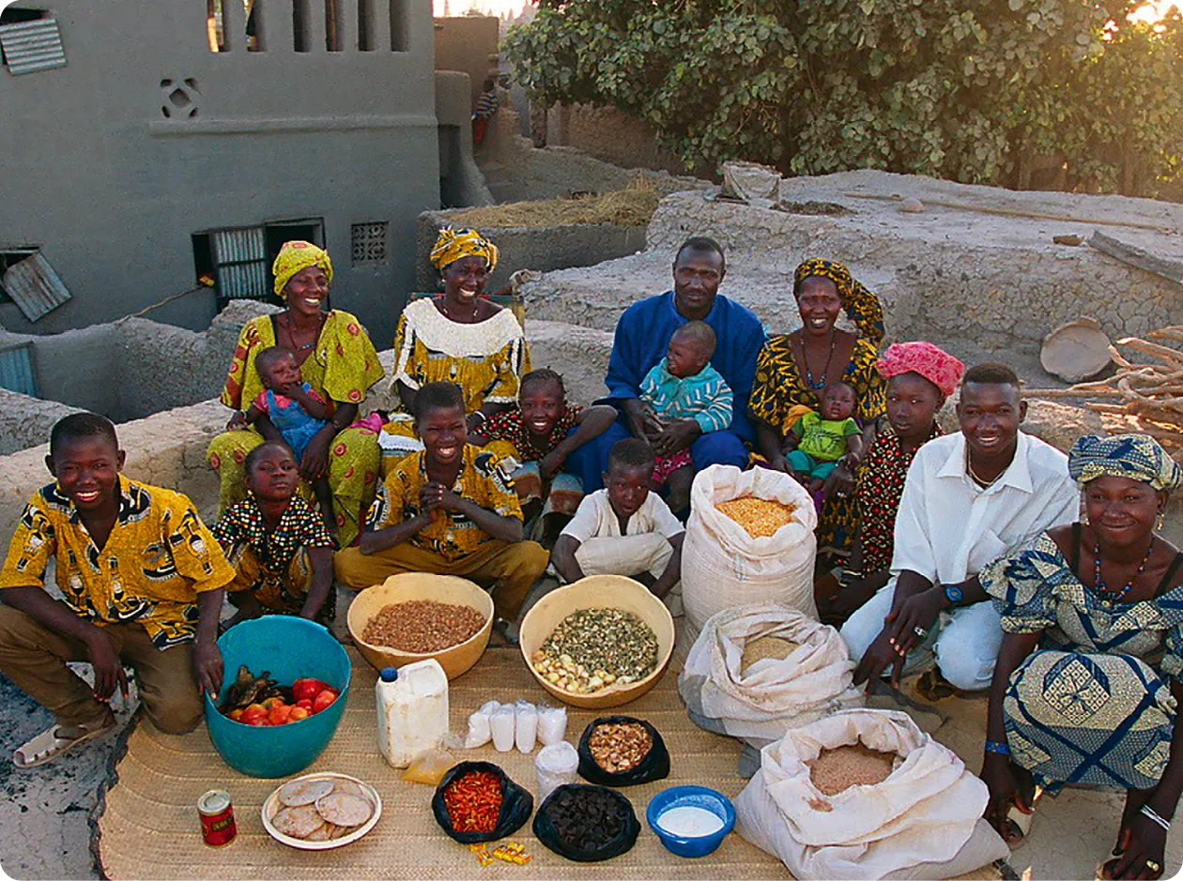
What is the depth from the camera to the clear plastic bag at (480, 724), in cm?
306.8
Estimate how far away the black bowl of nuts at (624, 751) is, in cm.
295.5
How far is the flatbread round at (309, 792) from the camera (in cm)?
276.0
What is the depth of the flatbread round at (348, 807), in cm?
271.3
